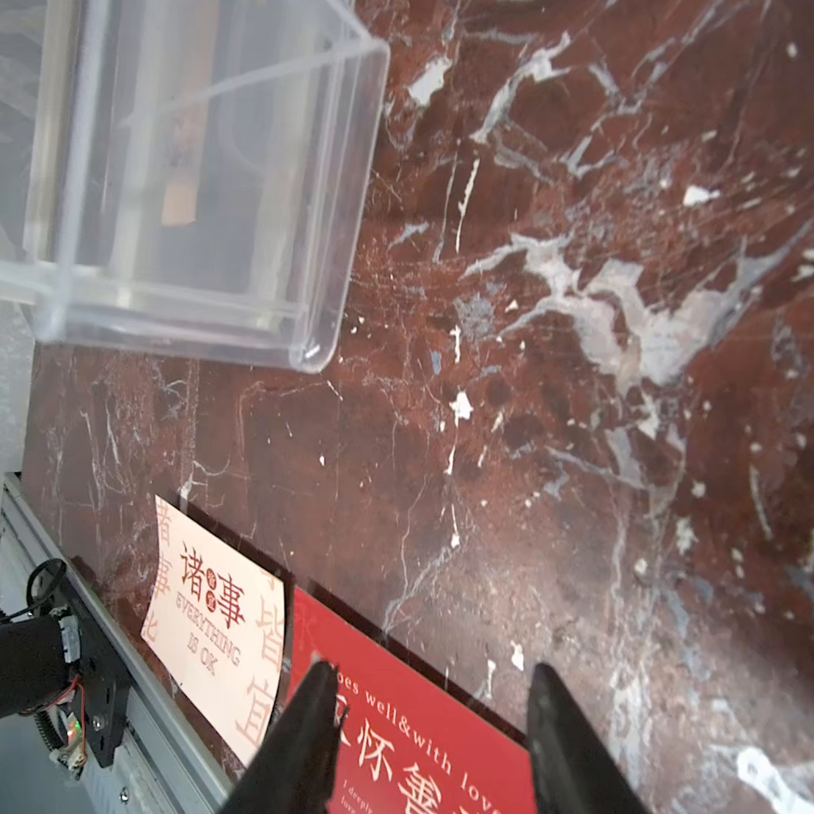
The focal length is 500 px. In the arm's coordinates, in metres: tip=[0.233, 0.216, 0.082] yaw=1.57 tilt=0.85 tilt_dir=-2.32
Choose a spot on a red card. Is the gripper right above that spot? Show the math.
Red card: pixel (430, 772)
Where the gripper would land: (586, 593)
Gap right in the picture ≈ -0.061 m
Gap up in the picture ≈ -0.072 m
Picture right, in the arm's axes = (cos(yaw), sin(yaw)) = (cos(1.57), sin(1.57)) = (0.001, 1.000)
Picture up, in the arm's axes = (-sin(yaw), cos(yaw)) = (-1.000, 0.001)
Move = gap right × picture right + gap up × picture up = -0.061 × (0.001, 1.000) + (-0.072) × (-1.000, 0.001) = (0.072, -0.061) m
Target = tip + move = (0.233, 0.216) + (0.072, -0.061) = (0.305, 0.155) m
Distance to move = √(0.072² + (-0.061)²) = 0.094 m
Lined up (within 0.02 m)? 0.094 ≥ 0.02, so no
